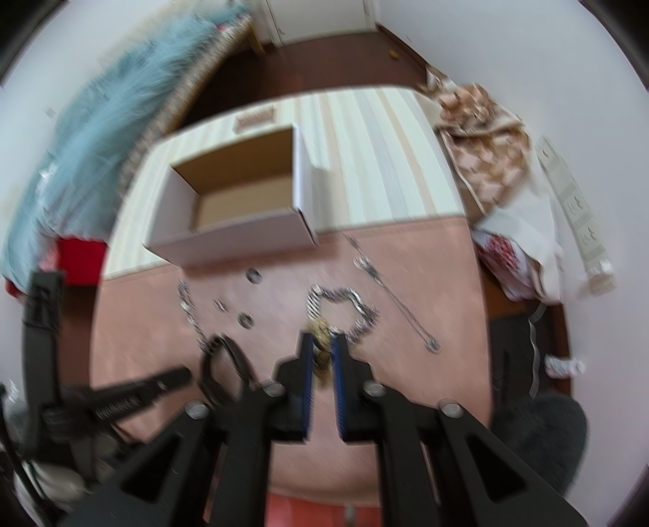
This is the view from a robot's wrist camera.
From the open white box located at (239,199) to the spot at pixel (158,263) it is 0.15 m.
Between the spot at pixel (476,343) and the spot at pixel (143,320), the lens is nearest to the spot at pixel (476,343).
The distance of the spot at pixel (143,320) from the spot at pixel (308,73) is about 1.60 m.
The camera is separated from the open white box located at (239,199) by 0.30 m.
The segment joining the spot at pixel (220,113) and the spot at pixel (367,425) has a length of 1.62 m.
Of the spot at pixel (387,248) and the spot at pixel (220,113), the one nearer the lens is the spot at pixel (387,248).
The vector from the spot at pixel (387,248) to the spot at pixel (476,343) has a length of 0.13 m.
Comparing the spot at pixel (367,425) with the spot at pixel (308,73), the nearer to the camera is the spot at pixel (367,425).
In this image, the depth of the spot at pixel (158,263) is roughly 0.30 m.
